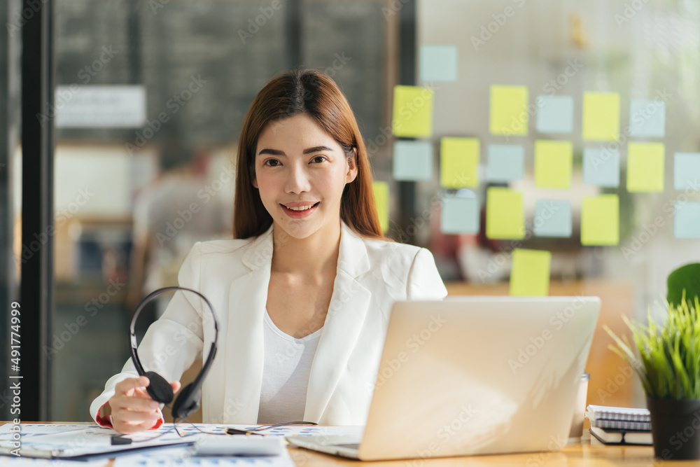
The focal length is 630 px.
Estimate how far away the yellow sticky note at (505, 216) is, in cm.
280.7
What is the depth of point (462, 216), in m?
2.82
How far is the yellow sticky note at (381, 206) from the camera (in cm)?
279.9
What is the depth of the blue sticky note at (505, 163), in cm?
280.5
